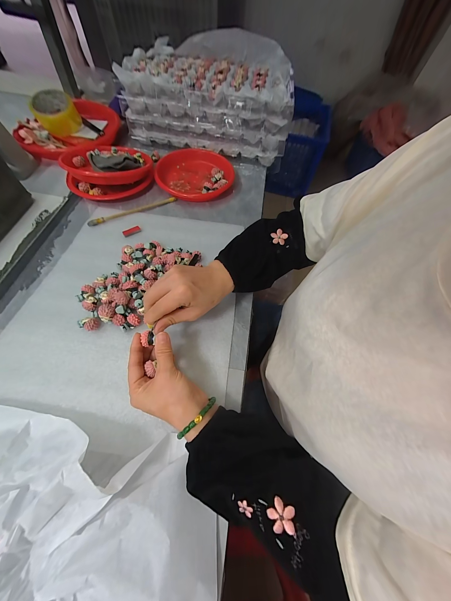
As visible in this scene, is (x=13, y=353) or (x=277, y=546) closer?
(x=277, y=546)

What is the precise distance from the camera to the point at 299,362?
0.262m

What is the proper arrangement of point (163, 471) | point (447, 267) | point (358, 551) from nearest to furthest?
1. point (447, 267)
2. point (358, 551)
3. point (163, 471)

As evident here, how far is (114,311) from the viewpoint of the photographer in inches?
12.04

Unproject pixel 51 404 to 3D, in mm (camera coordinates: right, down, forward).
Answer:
(-221, 132, 267)

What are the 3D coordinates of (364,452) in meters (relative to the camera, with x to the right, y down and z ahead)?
(0.104, 0.115, 0.159)

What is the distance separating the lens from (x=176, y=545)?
198 mm

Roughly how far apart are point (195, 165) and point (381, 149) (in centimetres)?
172.6

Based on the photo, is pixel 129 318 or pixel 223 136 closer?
pixel 129 318

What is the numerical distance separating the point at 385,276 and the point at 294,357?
147mm

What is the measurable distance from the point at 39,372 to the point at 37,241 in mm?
255

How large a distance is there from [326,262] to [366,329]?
4.08 inches

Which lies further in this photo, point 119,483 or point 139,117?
point 139,117

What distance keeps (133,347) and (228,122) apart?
1.793 ft

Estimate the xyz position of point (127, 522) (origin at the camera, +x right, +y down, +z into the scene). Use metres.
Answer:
(-0.092, 0.210, 0.199)

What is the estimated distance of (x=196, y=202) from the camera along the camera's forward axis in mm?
474

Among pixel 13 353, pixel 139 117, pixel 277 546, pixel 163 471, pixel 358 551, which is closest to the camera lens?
pixel 358 551

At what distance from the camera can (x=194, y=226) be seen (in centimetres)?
43.6

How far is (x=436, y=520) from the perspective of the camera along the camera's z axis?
0.403 feet

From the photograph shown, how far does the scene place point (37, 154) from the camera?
49.2cm

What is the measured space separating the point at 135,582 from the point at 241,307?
0.306 metres

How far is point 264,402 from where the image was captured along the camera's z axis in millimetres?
440

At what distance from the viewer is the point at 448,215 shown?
0.505ft
